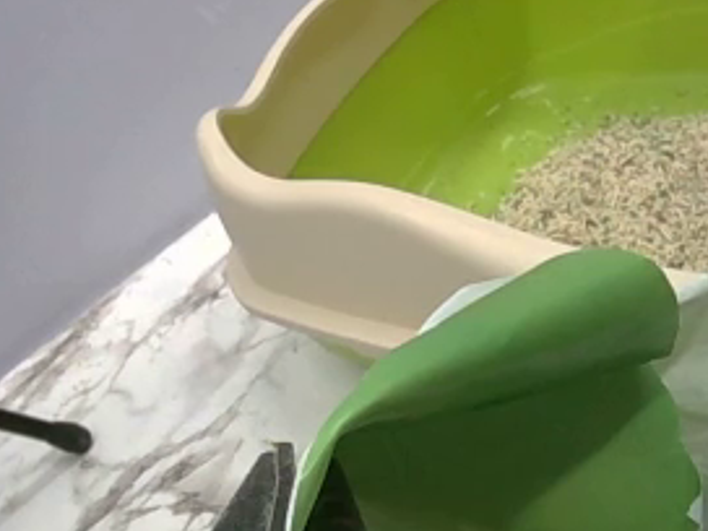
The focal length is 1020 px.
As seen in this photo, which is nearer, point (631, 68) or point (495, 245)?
point (495, 245)

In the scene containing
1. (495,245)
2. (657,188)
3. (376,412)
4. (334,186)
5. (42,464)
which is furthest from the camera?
(42,464)

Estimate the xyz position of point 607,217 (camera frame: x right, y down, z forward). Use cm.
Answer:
(13.2, -2.4, 53.4)

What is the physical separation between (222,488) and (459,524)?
0.424 m

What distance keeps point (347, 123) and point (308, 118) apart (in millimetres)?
34

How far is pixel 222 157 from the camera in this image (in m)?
0.476

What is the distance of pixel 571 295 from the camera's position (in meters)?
0.124

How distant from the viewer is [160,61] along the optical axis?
71.0cm

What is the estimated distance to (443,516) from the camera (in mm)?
142

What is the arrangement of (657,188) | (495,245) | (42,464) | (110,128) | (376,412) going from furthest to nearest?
(110,128), (42,464), (657,188), (495,245), (376,412)

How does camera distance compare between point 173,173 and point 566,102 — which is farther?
point 173,173

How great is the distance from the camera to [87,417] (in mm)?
658

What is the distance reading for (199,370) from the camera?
0.634 meters

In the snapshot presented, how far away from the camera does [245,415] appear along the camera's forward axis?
581mm

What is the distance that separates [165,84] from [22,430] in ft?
0.856

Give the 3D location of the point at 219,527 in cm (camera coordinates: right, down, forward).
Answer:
(-1.5, 2.9, 11.2)

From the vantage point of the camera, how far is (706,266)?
0.484 meters

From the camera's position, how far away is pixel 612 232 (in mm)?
523

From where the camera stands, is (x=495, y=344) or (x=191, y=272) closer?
(x=495, y=344)

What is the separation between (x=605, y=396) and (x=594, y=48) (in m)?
0.507

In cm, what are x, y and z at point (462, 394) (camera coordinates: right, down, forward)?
(1.3, 1.5, 12.1)

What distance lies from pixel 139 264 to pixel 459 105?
10.83 inches

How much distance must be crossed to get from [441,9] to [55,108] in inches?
10.55
